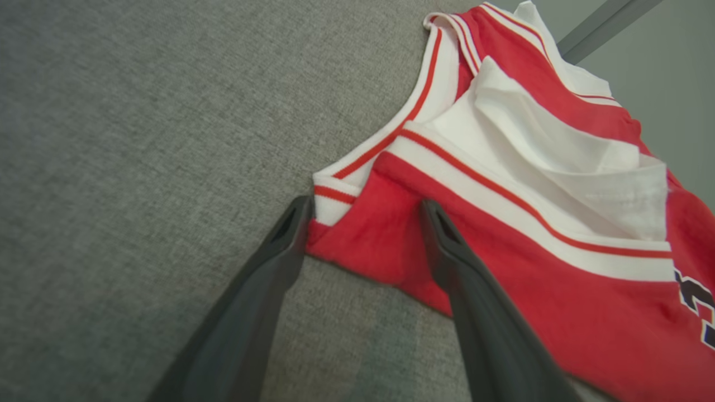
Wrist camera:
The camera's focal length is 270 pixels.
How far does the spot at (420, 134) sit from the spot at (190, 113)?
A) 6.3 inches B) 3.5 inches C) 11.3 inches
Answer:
B) 3.5 inches
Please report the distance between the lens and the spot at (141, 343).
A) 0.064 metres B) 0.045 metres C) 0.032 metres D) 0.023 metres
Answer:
A) 0.064 metres
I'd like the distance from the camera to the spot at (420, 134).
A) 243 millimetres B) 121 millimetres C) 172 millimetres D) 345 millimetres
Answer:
B) 121 millimetres
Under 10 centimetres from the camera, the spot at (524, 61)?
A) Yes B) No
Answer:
B) No
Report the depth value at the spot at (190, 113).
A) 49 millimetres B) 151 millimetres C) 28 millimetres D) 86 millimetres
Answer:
D) 86 millimetres
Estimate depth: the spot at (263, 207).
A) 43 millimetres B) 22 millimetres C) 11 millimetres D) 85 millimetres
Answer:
D) 85 millimetres
